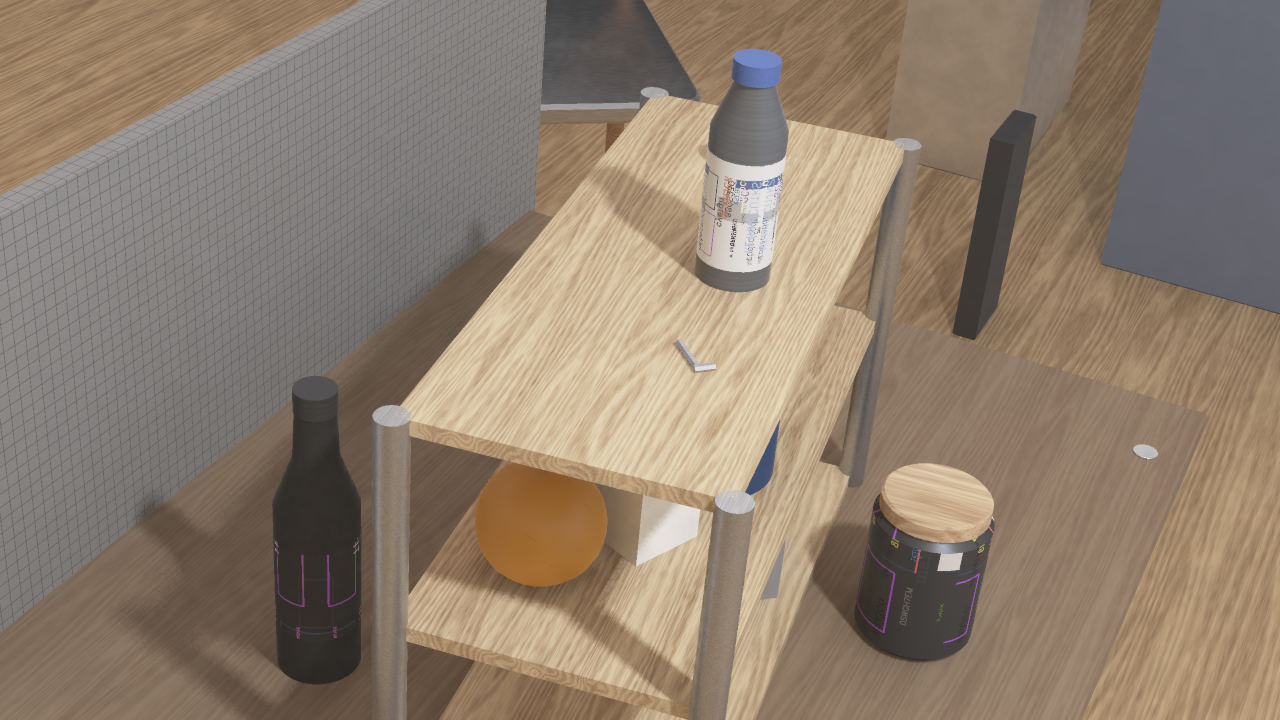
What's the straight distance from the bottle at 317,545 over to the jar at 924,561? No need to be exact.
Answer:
That's roughly 43cm.
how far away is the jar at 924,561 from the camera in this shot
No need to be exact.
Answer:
It's 135cm away.
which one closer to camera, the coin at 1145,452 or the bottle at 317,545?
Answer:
That's the bottle.
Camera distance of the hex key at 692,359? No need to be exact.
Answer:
The depth is 113cm.
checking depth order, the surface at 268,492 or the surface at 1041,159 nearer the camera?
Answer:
The surface at 268,492, it seems.
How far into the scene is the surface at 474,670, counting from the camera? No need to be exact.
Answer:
134cm or so.
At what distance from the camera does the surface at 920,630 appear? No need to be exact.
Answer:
It's 138cm away.
